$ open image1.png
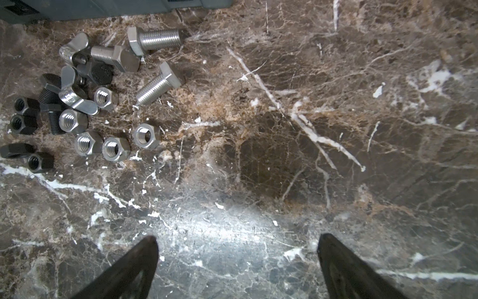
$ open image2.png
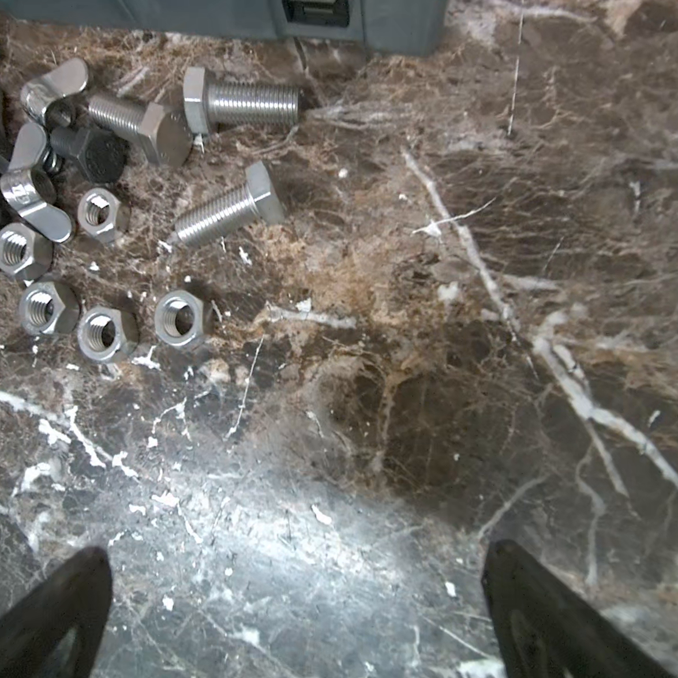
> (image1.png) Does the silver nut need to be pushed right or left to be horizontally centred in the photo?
right
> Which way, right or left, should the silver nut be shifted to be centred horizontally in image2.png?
right
